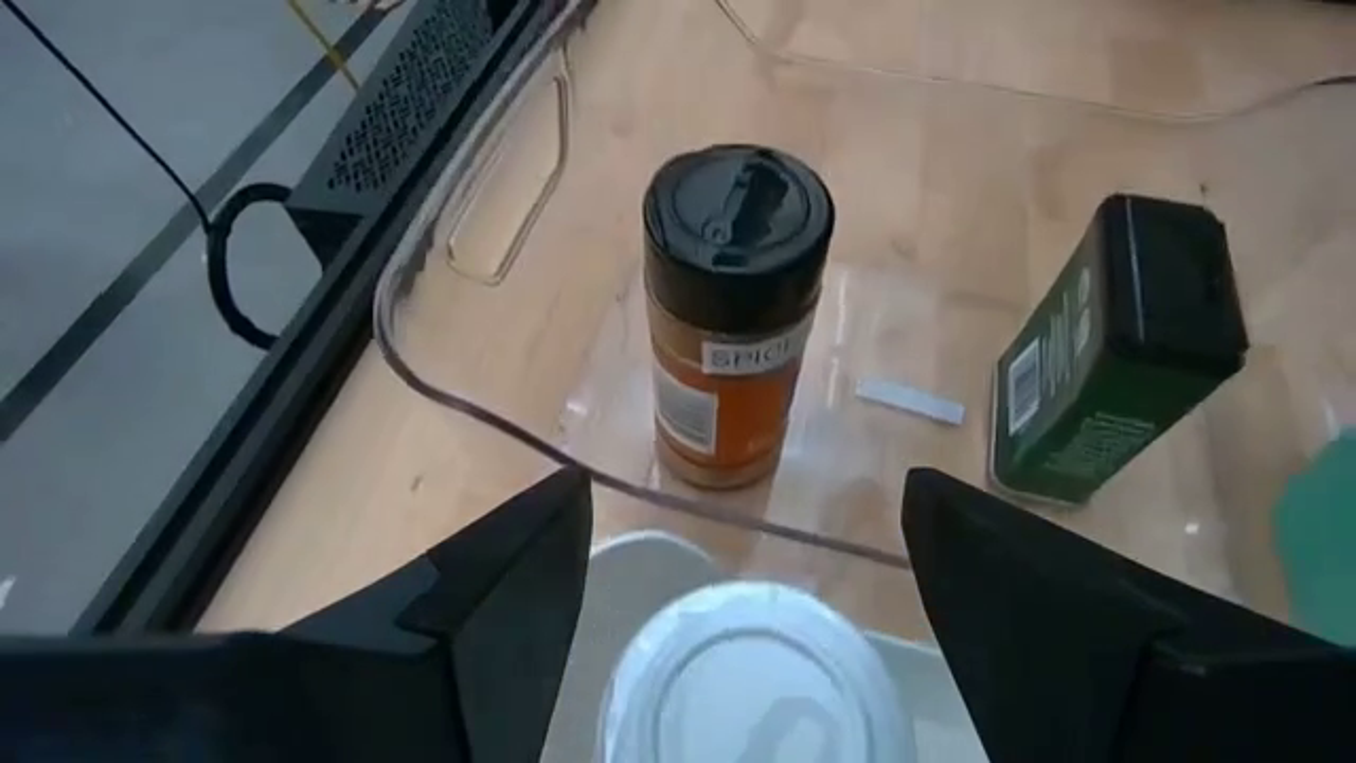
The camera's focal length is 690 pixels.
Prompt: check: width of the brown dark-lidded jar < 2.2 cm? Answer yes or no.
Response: no

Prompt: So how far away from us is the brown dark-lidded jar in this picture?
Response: 16.0 cm

